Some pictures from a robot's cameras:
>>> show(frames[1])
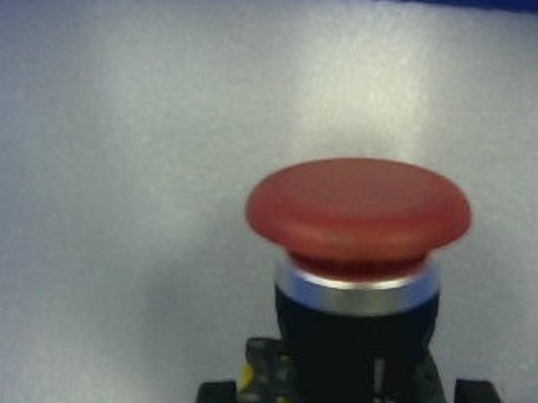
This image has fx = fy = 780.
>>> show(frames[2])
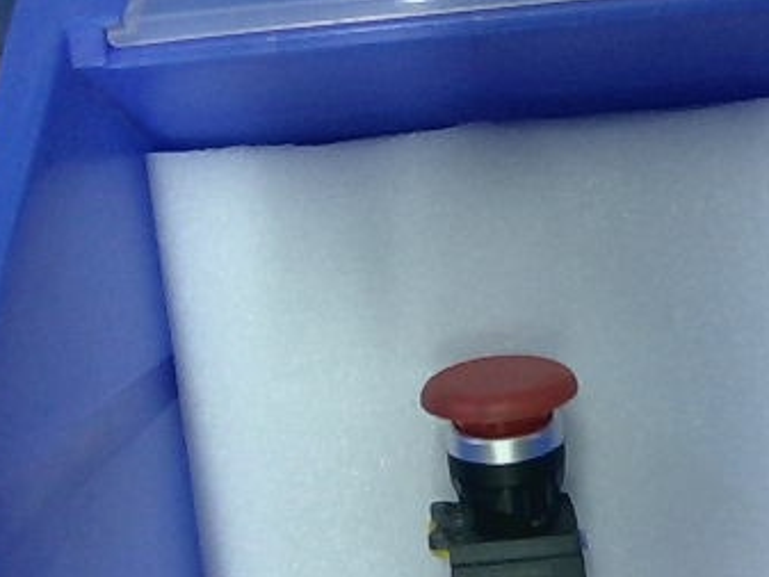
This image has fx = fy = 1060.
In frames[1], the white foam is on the left.
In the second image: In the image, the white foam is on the right.
